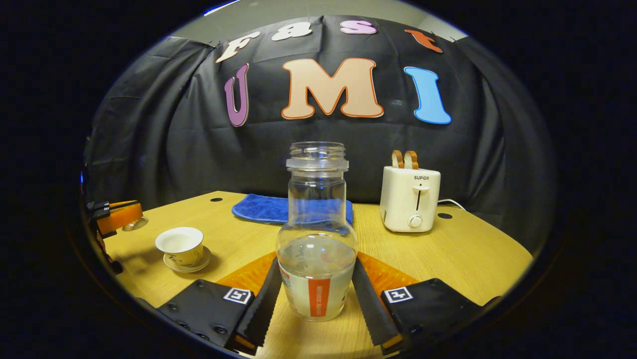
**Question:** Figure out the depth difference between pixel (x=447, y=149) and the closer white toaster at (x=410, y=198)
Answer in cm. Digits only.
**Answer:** 12.6

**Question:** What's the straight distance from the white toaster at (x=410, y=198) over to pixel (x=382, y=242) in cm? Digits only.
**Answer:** 12.1

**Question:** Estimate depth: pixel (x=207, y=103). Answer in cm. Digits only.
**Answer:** 60.9

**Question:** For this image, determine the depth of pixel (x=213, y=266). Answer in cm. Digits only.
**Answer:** 18.6

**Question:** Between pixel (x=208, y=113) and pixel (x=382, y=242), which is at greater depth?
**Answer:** pixel (x=208, y=113)

